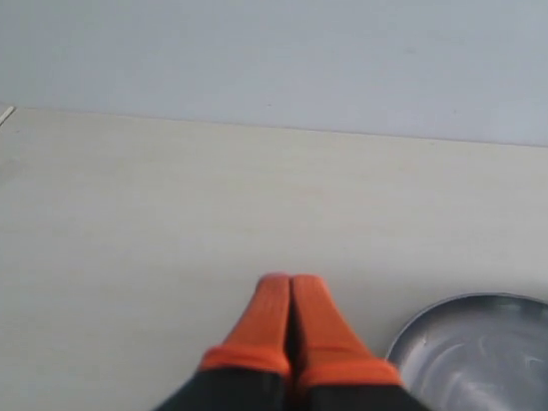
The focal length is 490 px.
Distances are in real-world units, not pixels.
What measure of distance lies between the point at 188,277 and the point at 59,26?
1.162 feet

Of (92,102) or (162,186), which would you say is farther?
(92,102)

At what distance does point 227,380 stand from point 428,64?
0.593 metres

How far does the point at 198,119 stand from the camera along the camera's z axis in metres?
0.667

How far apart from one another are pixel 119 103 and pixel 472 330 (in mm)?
504

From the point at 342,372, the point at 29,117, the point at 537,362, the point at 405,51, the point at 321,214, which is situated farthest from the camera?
the point at 29,117

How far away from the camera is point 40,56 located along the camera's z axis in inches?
24.34

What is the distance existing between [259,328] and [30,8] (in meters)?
0.616

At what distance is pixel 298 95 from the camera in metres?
0.635

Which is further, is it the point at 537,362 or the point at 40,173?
the point at 40,173

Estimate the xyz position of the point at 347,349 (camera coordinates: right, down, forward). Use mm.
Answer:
(13, 24, 85)

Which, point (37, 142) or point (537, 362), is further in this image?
point (37, 142)

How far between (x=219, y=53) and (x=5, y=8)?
0.819 feet

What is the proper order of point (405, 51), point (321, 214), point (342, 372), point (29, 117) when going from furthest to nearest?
point (29, 117) > point (405, 51) > point (321, 214) > point (342, 372)

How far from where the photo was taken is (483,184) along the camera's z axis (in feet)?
1.948

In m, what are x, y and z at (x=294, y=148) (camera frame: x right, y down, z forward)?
(0.027, -0.075, 0.633)

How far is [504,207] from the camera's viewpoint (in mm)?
561

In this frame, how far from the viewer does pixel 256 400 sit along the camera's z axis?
0.069m

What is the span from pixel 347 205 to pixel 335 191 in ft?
0.095

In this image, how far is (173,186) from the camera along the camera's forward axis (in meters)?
0.561

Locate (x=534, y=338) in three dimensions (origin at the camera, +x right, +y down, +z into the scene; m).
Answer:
(0.222, 0.113, 0.422)

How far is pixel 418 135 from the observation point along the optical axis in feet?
2.187

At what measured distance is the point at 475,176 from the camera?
23.84 inches
